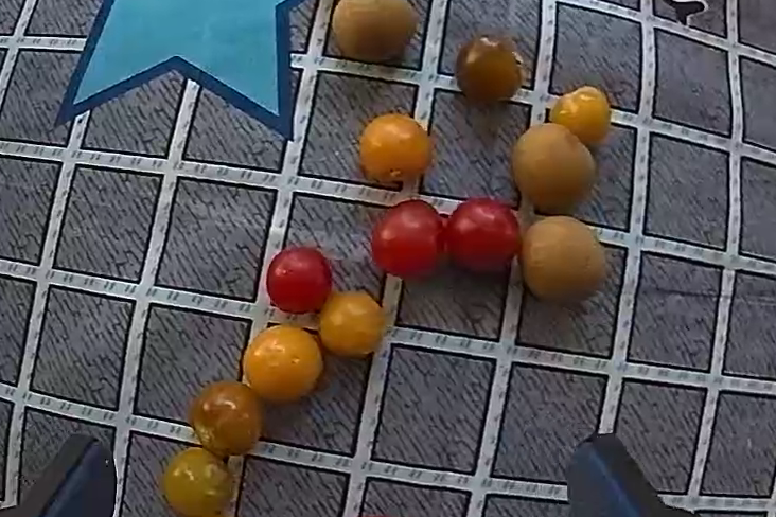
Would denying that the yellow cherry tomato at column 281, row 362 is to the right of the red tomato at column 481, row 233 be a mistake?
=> No.
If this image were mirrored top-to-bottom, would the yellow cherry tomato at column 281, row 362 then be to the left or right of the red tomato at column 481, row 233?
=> Left.
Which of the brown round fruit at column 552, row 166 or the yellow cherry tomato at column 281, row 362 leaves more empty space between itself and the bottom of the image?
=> The brown round fruit.
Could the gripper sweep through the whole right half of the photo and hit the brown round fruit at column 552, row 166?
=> Yes.
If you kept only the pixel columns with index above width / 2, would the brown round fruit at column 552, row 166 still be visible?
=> Yes.
